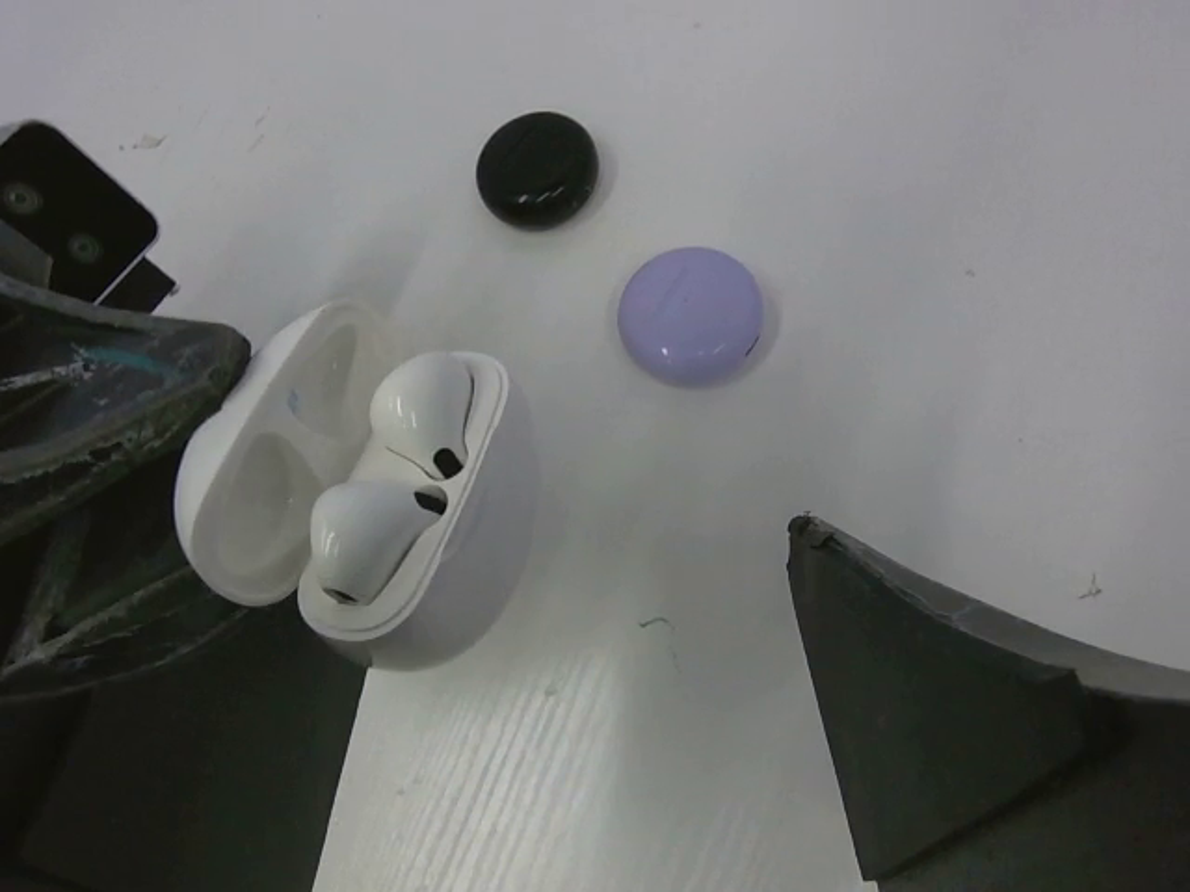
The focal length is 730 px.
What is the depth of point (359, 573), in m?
0.091
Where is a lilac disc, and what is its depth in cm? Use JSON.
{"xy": [692, 307], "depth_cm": 23.8}
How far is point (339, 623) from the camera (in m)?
0.091
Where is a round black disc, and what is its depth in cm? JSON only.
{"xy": [540, 162], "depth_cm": 27.8}
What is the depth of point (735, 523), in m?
0.232
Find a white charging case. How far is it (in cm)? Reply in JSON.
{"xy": [287, 437], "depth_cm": 9.9}
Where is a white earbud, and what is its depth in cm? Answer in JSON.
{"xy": [423, 400], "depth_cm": 10.0}
